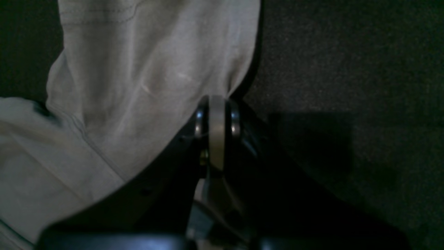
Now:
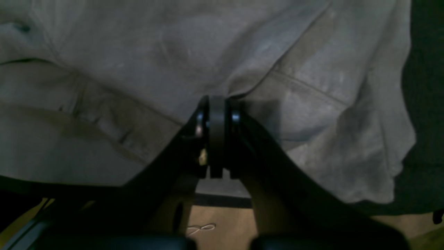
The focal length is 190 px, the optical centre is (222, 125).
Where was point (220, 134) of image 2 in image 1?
moved
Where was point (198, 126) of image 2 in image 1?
on the gripper
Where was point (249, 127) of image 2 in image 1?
on the gripper
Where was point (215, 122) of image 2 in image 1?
moved
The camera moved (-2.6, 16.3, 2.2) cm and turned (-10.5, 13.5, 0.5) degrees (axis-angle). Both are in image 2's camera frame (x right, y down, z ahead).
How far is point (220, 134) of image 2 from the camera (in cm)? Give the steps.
Same point in image 1: it moved, so can't triangulate
Depth: about 8.8 cm
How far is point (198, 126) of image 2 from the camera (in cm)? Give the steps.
Same point in image 1: it moves with the camera, so can't triangulate
Depth: about 8.7 cm
